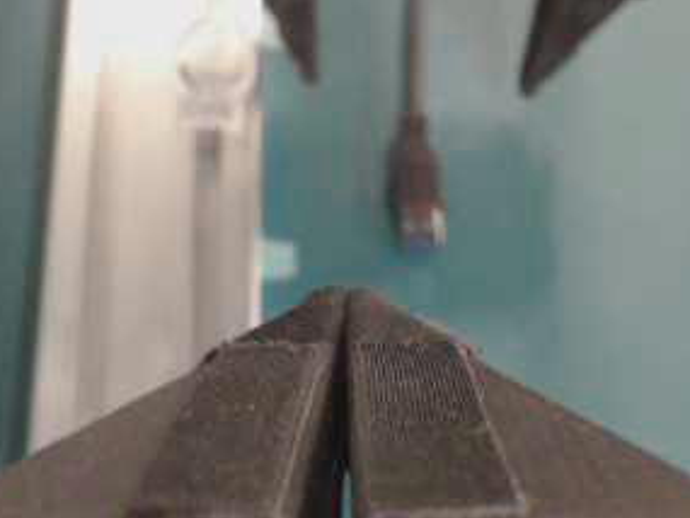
Depth to the spot at (x=131, y=497), please.

Somewhere near 94 mm.

Depth to the spot at (x=536, y=146), please.

Somewhere near 501 mm.

Depth to the spot at (x=129, y=245), please.

Somewhere near 457 mm.

Depth to the spot at (x=386, y=245), please.

Somewhere near 477 mm.

Depth to the spot at (x=284, y=274), please.

Somewhere near 469 mm.

